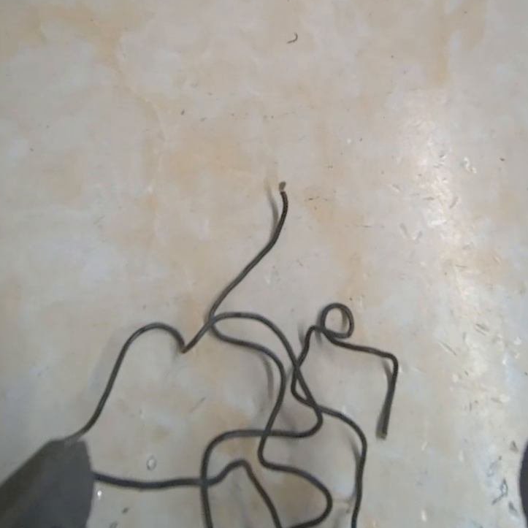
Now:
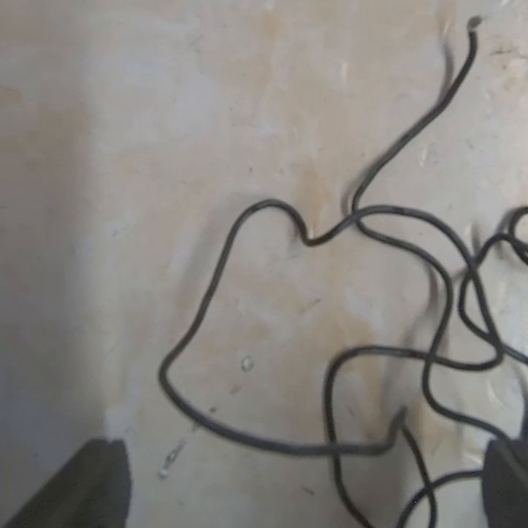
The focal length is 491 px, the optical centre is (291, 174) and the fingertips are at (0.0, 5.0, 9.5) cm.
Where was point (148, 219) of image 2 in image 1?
[65, 358]
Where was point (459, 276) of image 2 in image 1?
[288, 361]
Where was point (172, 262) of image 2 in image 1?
[84, 388]
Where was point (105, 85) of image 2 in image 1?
[30, 261]
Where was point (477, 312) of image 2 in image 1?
[300, 386]
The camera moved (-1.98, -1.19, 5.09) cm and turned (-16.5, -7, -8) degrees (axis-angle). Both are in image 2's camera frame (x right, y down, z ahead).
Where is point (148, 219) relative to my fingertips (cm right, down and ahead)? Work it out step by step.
Match in image 1: (65, 358)
Lens distortion: small, but non-square pixels can throw off triangulation
Estimated depth ~ 11.8 cm
Right of the camera = (x - centre x) * depth / focal length = (148 - 291) * 11.8 / 491 = -3.4 cm
Down from the camera = (y - centre y) * depth / focal length = (219 - 174) * 11.8 / 491 = 1.1 cm
Offset = (right, down, depth) - fingertips = (-3.4, 1.1, 11.8) - (0.0, 5.0, 9.5) = (-3.4, -3.9, 2.3) cm
Is that point where the fingertips would close? no
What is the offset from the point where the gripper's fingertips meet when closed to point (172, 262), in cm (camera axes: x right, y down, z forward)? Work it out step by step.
Match in image 1: (84, 388)
Lens distortion: small, but non-square pixels can throw off triangulation
Estimated depth ~ 11.8 cm
Right of the camera = (x - centre x) * depth / focal length = (172 - 291) * 11.8 / 491 = -2.9 cm
Down from the camera = (y - centre y) * depth / focal length = (262 - 174) * 11.8 / 491 = 2.1 cm
Offset = (right, down, depth) - fingertips = (-2.9, 2.1, 11.8) - (0.0, 5.0, 9.5) = (-2.9, -2.9, 2.3) cm
Is that point where the fingertips would close? no
